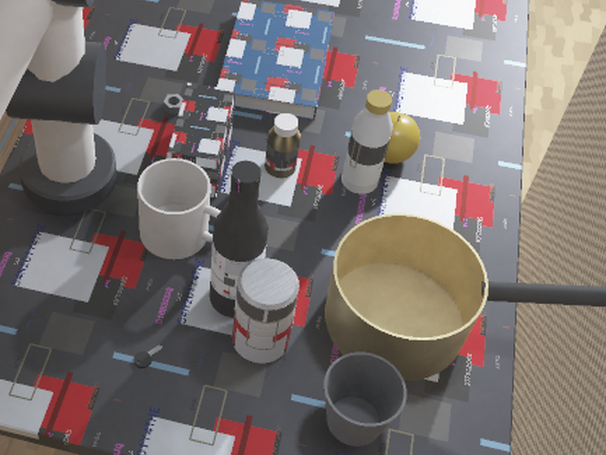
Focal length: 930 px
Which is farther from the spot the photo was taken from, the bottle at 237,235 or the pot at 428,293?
pot

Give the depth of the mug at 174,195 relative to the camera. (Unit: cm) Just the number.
118.2

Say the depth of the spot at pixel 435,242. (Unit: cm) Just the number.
112.9

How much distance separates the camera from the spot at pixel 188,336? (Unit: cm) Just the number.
108.5

